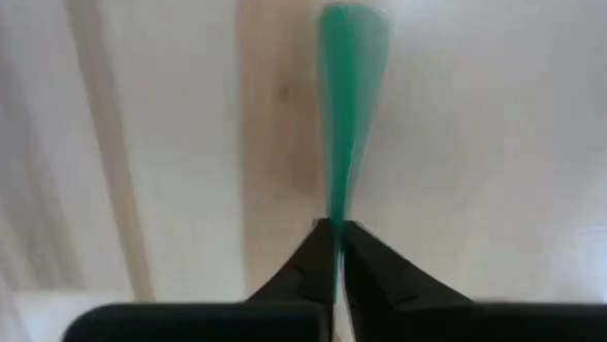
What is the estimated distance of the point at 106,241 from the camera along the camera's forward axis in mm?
112

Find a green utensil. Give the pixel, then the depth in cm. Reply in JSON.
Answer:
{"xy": [343, 102], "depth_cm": 10.1}

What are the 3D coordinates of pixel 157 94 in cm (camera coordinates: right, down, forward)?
(-4.1, -2.1, 9.4)

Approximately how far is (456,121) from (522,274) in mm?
80

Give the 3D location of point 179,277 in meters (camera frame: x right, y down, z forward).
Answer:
(-0.045, 0.039, 0.121)

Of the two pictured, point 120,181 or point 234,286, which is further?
point 234,286

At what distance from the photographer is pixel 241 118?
9.9 centimetres

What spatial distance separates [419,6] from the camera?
0.298ft

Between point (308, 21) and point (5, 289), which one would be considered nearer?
point (308, 21)

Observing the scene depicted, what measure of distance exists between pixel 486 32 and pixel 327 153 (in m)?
0.057

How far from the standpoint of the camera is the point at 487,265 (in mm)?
134

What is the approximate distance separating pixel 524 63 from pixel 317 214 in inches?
3.13

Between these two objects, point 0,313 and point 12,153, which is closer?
point 12,153

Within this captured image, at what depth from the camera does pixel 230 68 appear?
9.3 centimetres

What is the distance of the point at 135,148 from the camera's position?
0.327 ft

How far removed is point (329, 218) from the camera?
4.27 inches

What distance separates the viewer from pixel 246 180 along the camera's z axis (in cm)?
10.8

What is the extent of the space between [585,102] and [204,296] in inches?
5.82
